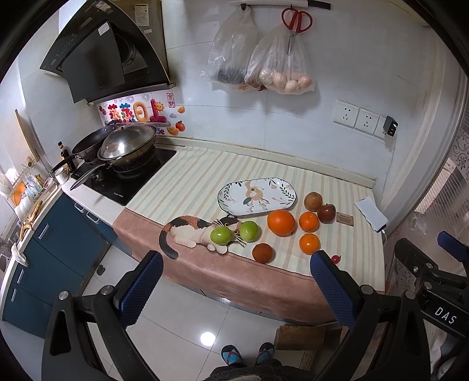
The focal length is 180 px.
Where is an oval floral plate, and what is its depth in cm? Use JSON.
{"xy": [256, 196], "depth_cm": 65.5}
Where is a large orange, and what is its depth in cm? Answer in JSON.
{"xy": [280, 221], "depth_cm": 50.9}
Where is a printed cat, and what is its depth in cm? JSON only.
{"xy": [188, 230], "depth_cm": 56.6}
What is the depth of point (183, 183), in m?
0.727
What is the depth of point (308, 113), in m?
0.598
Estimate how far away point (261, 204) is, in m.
0.627
